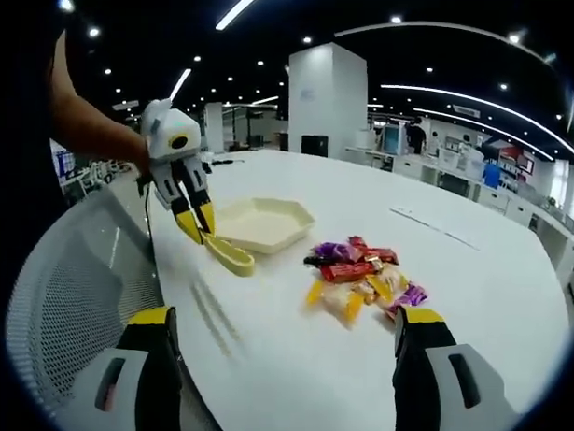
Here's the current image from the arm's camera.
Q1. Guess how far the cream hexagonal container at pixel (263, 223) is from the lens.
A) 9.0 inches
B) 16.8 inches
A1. B

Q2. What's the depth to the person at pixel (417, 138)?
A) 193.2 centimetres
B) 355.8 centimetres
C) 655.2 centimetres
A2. B

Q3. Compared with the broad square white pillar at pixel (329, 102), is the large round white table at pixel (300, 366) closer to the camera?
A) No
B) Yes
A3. B

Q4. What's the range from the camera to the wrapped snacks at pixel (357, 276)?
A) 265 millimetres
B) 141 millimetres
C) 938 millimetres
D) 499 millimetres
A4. A

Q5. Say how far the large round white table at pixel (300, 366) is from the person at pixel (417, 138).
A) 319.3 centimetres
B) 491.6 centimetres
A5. B

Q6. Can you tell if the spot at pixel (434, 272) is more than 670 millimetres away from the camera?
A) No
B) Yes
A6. A

